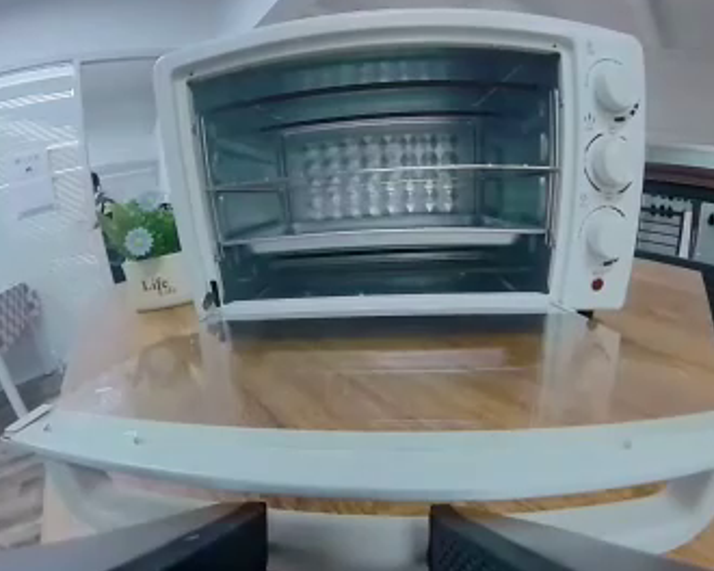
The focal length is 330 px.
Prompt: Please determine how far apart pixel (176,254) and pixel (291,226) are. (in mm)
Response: It comes to 177 millimeters.

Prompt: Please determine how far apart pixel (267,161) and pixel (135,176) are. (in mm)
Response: It comes to 3404 millimeters.

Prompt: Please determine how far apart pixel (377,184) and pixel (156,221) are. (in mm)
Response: It comes to 325 millimeters.

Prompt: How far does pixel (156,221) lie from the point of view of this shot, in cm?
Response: 41.3 centimeters or so.

